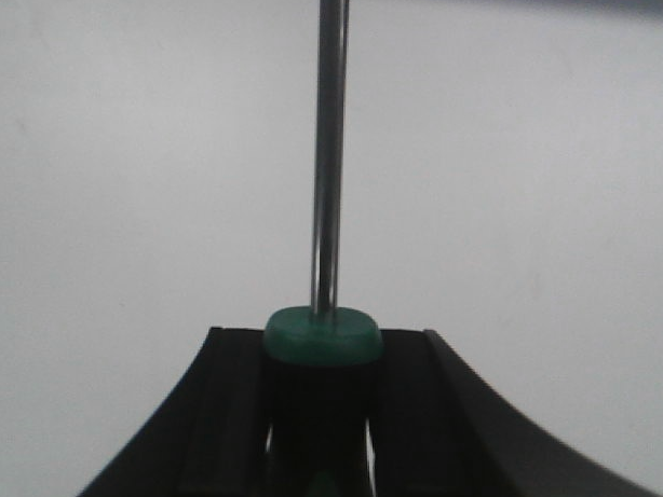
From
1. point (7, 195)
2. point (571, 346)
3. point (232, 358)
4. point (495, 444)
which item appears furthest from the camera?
point (7, 195)

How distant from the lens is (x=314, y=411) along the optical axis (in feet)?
0.333

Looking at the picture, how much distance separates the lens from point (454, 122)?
11.82 inches

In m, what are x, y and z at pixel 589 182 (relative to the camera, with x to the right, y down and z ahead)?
(0.138, -0.036, 0.291)

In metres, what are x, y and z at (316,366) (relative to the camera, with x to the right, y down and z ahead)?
(-0.003, 0.022, 0.101)

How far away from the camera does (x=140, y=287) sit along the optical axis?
299 mm

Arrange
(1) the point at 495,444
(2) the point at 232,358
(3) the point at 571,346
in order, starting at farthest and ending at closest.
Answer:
1. (3) the point at 571,346
2. (2) the point at 232,358
3. (1) the point at 495,444

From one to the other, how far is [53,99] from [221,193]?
0.120 m

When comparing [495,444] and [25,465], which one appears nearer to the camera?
[495,444]

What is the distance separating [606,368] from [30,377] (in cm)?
30.3

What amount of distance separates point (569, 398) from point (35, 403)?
0.918 ft

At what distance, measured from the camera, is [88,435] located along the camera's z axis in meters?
0.289

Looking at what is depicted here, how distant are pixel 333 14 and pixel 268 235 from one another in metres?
0.204

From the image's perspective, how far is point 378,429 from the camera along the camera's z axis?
8.6 cm

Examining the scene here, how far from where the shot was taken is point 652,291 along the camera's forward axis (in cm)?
28.1

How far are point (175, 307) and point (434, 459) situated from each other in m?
0.239

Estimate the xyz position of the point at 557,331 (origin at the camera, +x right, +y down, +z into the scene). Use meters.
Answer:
(0.116, 0.043, 0.281)

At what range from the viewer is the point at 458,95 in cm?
30.2

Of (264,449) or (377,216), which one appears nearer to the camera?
(264,449)

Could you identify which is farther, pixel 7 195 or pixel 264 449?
pixel 7 195

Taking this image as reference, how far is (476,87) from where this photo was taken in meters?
0.302

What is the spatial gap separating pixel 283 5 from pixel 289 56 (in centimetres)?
3.3

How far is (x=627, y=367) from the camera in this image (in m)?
0.277
